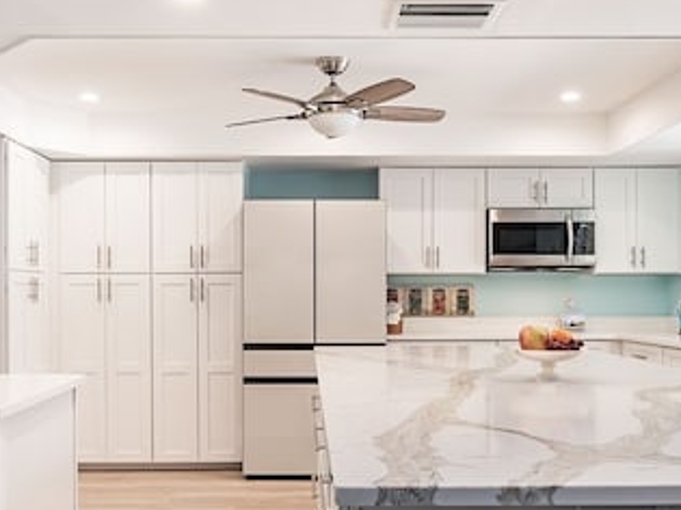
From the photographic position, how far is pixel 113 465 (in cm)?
501

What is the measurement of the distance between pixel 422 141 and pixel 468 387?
2949 millimetres

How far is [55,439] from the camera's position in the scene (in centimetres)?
232

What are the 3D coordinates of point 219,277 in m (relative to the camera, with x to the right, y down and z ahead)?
(-0.81, 0.16, 5.08)

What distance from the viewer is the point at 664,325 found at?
5662 millimetres

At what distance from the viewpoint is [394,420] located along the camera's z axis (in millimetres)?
1752

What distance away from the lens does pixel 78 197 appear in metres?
5.06

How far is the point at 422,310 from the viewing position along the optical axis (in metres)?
5.64

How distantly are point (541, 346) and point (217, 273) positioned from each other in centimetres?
296

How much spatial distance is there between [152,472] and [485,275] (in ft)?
8.90

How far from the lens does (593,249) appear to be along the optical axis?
5.37 m

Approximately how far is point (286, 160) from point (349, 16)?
2678mm

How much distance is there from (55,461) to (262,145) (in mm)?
2988

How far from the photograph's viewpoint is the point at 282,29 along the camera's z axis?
2675 mm

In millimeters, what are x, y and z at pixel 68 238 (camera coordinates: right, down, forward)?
(-1799, -103, 5036)

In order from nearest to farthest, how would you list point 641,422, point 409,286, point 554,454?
point 554,454 → point 641,422 → point 409,286

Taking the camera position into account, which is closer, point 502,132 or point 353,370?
point 353,370

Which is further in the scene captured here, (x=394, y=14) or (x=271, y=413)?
(x=271, y=413)

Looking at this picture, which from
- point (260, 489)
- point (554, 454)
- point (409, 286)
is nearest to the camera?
point (554, 454)

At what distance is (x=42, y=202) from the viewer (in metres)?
4.84

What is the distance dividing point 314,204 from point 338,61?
1.26 meters

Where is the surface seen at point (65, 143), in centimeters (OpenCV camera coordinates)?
(-173, -69, 483)
